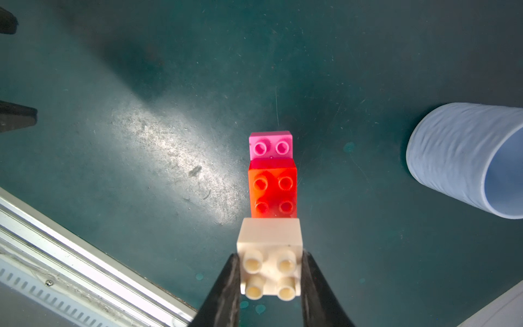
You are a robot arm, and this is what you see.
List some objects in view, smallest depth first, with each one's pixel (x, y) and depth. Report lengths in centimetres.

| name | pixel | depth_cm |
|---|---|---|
| red toy block | [273, 188] | 12.6 |
| pink toy block | [277, 144] | 13.3 |

